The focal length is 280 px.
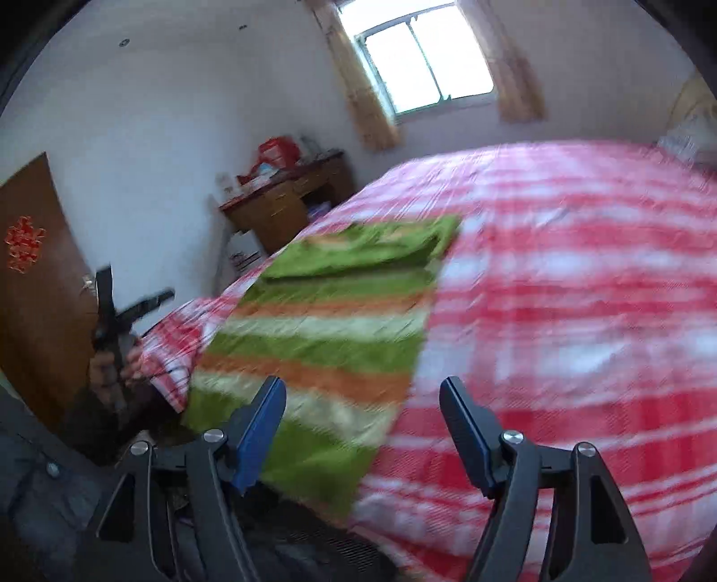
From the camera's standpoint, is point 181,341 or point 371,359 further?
point 181,341

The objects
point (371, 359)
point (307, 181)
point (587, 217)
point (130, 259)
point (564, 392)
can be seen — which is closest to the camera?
point (564, 392)

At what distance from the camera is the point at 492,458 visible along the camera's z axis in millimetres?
67

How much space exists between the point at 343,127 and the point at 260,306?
2443 millimetres

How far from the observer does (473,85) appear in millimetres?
1534

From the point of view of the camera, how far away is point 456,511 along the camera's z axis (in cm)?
14.6

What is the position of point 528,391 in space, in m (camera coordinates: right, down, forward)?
(0.138, 0.070, 0.189)

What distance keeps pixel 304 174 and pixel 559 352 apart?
221.9 cm

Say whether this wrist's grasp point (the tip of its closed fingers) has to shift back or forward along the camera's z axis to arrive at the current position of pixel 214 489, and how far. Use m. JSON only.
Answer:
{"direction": "back", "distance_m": 0.077}

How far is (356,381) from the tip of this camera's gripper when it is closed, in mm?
155

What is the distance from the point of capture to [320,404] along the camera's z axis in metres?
0.28

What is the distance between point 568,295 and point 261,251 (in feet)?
6.98

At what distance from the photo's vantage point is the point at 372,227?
0.62 metres

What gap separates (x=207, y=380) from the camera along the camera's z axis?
0.39 m

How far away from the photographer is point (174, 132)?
1496mm

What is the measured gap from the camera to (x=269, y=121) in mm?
2240

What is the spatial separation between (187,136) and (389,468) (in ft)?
8.29

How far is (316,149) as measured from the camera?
2.44m

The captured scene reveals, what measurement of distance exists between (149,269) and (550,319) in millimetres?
2151

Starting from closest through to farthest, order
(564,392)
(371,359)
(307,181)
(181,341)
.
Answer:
(564,392) < (371,359) < (181,341) < (307,181)

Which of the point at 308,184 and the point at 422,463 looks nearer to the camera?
the point at 422,463

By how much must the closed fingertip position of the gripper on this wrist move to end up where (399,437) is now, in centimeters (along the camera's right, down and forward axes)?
(3.2, 7.5, 8.6)

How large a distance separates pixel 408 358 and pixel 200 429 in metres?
0.34

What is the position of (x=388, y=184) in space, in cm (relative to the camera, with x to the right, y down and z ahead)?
(11.3, -50.4, 105.1)

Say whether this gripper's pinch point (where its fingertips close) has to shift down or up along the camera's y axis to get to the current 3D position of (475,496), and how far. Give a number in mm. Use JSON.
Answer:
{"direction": "down", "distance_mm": 98}

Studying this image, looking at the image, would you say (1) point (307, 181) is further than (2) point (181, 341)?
Yes

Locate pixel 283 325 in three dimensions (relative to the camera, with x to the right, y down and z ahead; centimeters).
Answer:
(-11.6, 2.9, 40.6)
